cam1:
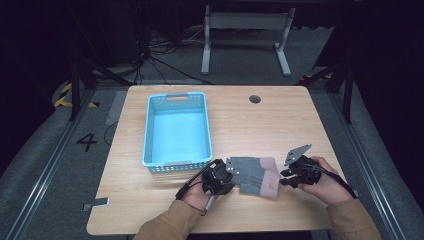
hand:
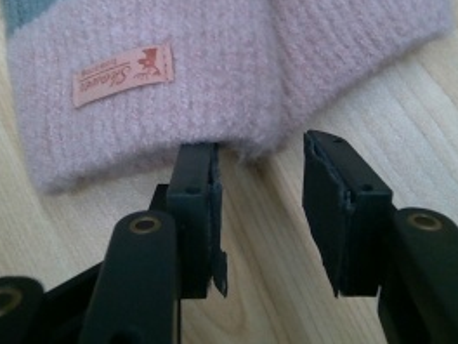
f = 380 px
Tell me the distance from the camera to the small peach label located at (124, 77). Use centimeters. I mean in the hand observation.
11.2
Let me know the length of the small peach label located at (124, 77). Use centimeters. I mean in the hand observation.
3.2
